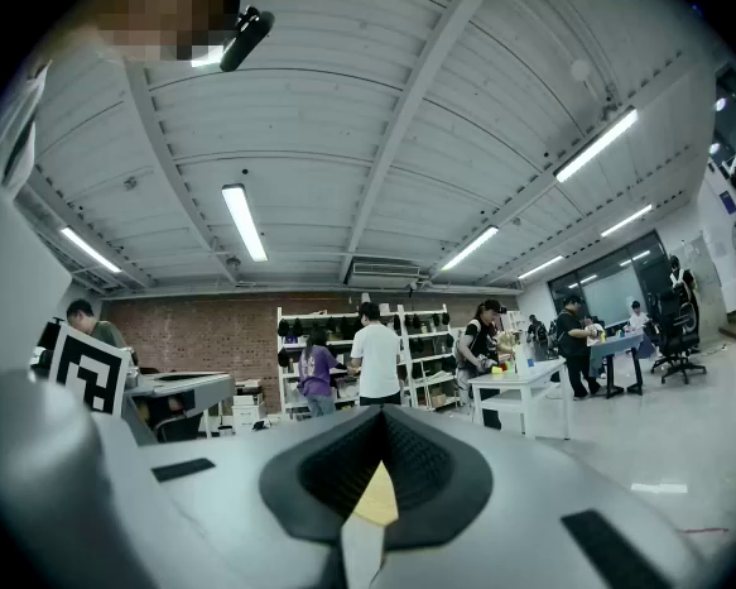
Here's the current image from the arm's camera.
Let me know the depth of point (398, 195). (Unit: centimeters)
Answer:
roughly 220.5 cm
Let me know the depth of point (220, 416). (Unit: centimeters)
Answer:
roughly 230.1 cm
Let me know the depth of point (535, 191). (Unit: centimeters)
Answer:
roughly 178.8 cm
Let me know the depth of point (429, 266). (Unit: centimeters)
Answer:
roughly 386.7 cm
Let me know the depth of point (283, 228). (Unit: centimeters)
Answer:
roughly 251.2 cm
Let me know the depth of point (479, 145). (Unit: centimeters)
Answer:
roughly 152.3 cm
